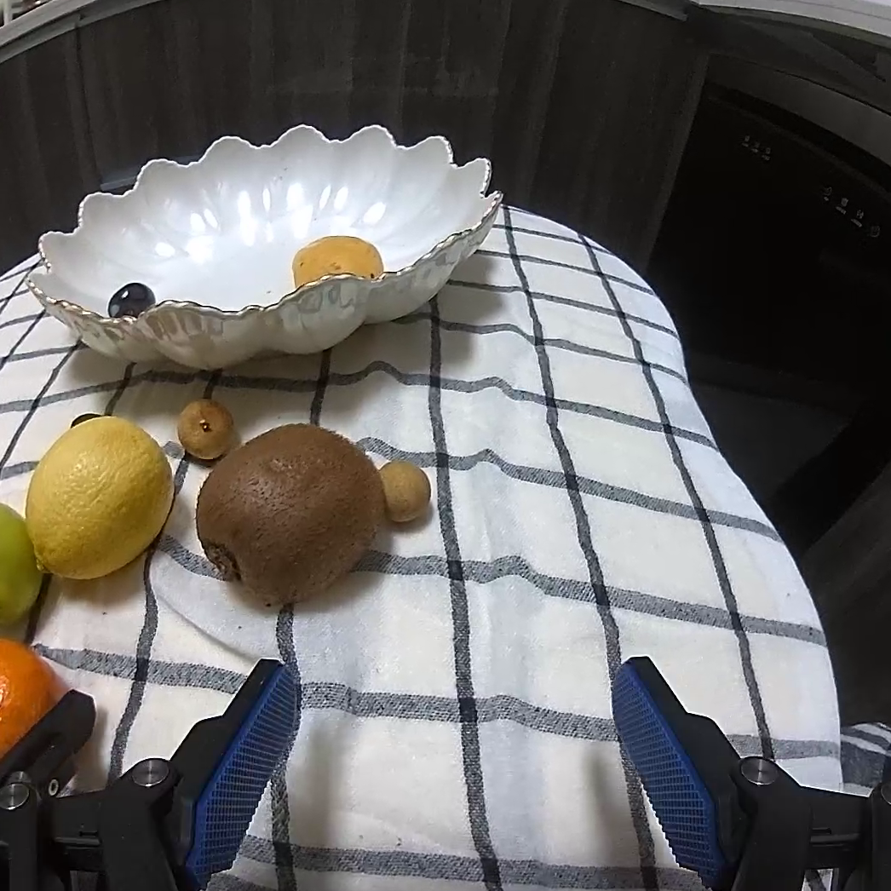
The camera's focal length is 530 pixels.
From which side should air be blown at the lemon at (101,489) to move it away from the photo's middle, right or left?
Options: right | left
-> right
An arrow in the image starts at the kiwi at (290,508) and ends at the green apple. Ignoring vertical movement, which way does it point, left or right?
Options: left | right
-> left
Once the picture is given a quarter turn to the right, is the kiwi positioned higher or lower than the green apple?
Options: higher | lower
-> lower
